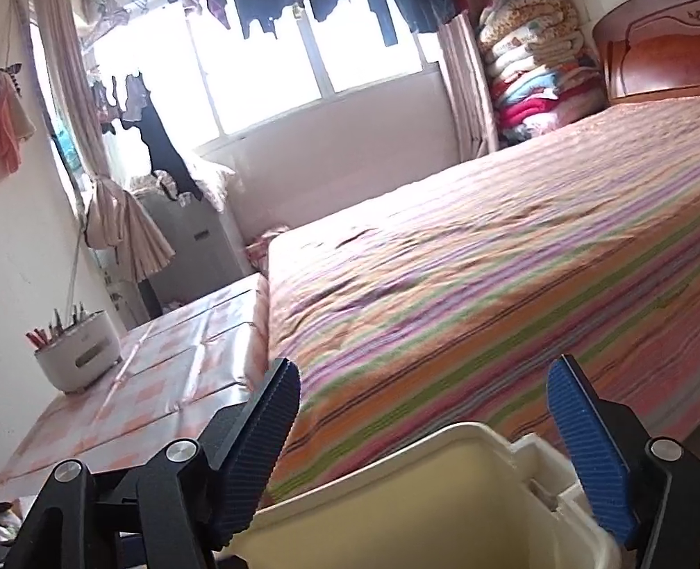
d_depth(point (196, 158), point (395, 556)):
195 cm
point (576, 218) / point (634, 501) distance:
61 cm
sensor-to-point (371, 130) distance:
283 cm
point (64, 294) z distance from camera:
133 cm
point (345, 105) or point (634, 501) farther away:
point (345, 105)
